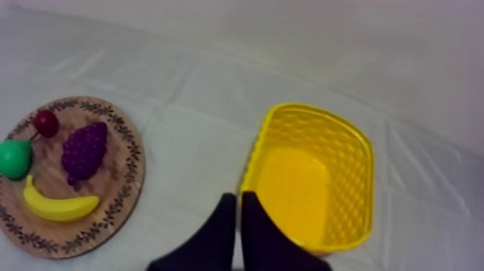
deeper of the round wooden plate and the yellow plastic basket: the yellow plastic basket
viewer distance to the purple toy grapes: 0.370 m
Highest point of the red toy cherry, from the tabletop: 0.041 m
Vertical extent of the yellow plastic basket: 0.099 m
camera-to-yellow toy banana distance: 0.329 m
